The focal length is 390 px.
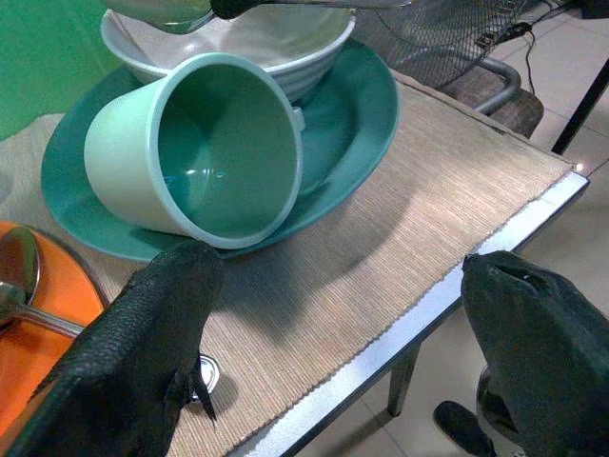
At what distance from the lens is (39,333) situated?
0.653ft

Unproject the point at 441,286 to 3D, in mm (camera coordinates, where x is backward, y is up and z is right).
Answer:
(-189, -27, 65)

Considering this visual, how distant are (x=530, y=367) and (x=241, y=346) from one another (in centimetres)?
13.9

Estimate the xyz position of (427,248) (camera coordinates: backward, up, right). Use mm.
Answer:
(-201, -9, 63)

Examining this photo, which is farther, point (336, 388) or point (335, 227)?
point (335, 227)

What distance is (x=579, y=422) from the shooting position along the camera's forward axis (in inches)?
2.38

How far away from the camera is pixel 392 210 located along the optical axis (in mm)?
218

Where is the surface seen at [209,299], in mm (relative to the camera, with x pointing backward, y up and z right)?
(-95, -17, -24)

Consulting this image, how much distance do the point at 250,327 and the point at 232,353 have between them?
0.049 ft

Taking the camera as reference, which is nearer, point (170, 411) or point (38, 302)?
point (170, 411)

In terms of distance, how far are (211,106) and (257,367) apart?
128 millimetres

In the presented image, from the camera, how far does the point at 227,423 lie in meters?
0.17

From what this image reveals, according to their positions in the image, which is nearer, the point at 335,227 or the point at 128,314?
the point at 128,314

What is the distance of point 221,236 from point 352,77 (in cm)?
15.3

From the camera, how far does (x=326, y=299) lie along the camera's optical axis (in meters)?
0.19

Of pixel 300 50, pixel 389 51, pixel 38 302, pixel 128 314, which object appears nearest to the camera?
pixel 128 314

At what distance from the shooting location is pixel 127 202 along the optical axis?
6.55 inches

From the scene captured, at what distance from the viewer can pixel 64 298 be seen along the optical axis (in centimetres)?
20.7

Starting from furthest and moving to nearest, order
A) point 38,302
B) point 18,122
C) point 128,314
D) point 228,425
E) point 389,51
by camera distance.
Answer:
1. point 389,51
2. point 18,122
3. point 38,302
4. point 228,425
5. point 128,314

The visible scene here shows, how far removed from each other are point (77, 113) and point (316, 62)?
176 millimetres

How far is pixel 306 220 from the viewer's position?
18.4 cm

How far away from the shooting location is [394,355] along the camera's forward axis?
0.17m

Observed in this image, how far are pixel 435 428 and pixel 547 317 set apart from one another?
0.80 m
